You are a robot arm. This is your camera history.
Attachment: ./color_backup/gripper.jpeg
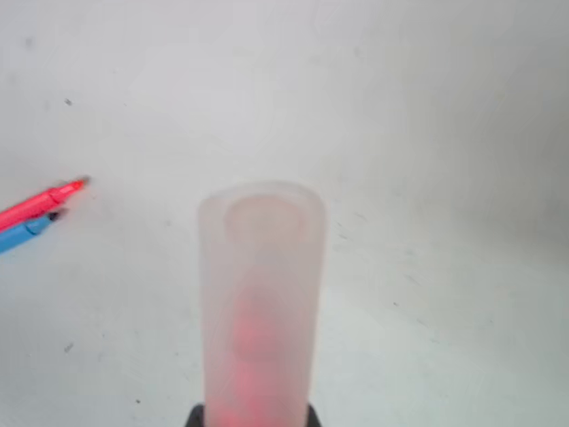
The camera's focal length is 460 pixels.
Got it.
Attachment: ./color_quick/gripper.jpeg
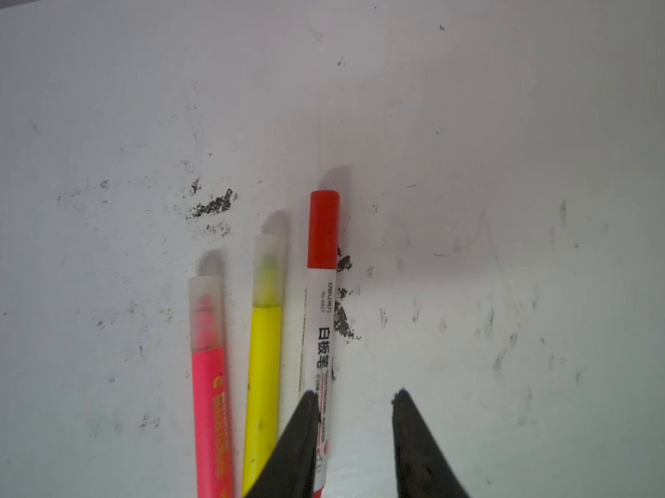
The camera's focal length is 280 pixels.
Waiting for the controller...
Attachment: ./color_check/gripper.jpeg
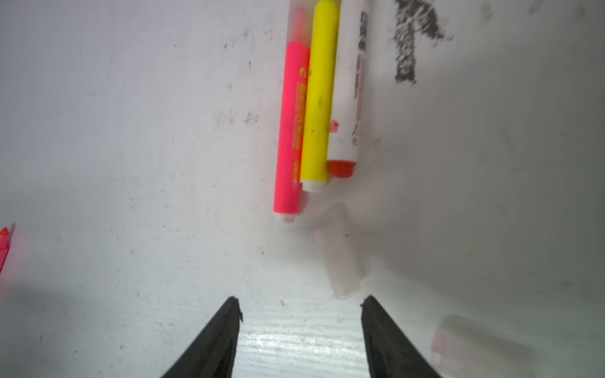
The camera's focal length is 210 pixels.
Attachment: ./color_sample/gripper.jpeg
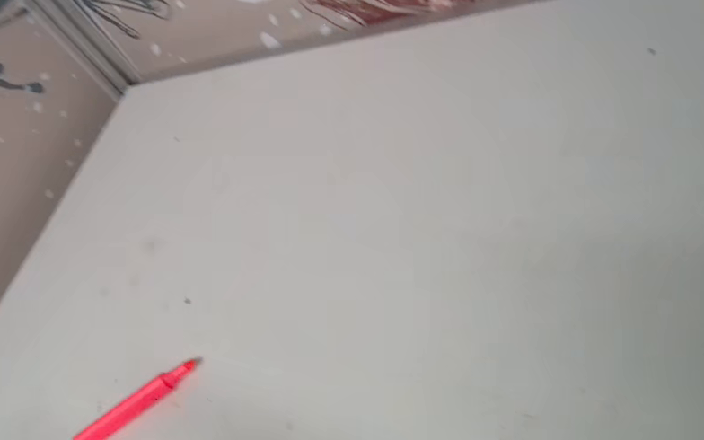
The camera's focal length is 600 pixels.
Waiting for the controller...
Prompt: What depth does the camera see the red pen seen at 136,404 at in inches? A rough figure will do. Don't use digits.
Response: Seventeen inches

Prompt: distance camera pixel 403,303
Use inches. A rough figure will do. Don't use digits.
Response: Fifteen inches

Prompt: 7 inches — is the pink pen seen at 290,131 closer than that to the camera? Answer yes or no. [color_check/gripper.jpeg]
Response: Yes

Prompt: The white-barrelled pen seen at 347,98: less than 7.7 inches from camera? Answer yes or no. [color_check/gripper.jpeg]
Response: Yes

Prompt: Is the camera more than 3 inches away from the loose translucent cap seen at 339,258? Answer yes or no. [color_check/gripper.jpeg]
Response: Yes

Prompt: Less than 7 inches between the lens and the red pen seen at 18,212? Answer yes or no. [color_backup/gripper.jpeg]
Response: No

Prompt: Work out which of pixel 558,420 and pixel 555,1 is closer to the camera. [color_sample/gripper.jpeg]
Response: Pixel 558,420

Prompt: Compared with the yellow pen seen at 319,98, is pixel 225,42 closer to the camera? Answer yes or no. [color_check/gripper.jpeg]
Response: No

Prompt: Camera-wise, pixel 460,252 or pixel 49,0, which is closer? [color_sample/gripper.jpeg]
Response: Pixel 460,252

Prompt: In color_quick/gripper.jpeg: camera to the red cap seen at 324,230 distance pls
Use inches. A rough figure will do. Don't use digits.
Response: Six inches

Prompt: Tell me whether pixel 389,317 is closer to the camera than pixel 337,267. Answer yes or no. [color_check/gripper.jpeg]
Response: Yes

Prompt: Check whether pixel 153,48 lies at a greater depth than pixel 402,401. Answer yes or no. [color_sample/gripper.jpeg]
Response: Yes

